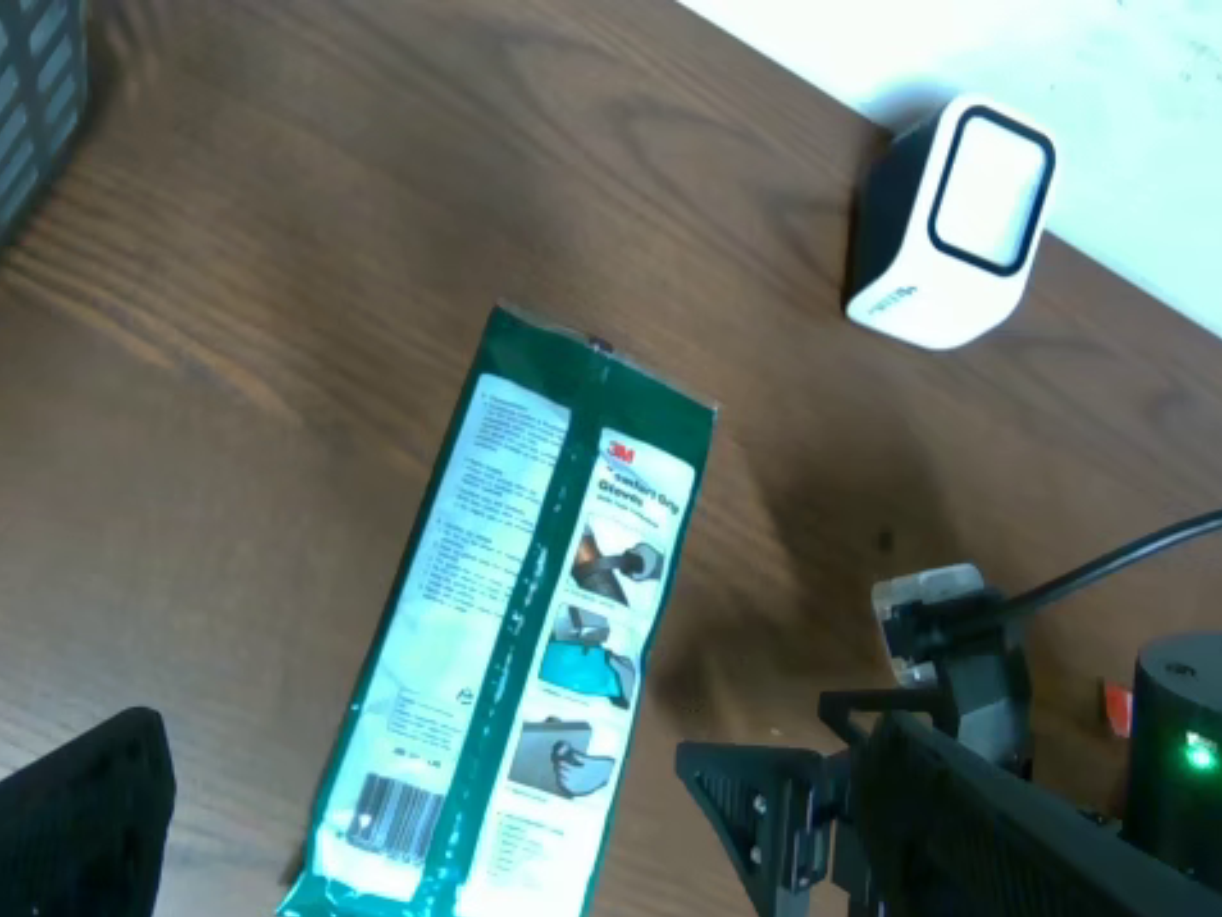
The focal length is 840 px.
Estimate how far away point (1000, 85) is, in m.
0.51
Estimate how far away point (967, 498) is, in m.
0.52
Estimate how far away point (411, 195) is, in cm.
43.9
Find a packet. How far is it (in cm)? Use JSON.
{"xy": [470, 785], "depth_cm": 37.2}
